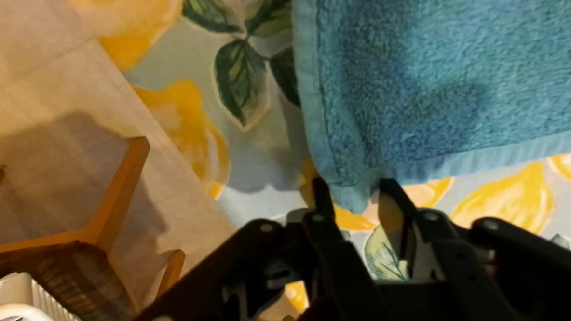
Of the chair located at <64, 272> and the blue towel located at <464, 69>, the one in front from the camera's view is the blue towel.
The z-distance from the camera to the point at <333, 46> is thirteen centimetres.
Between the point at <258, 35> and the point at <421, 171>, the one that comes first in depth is the point at <258, 35>.
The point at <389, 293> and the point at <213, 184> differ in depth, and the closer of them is the point at <389, 293>.
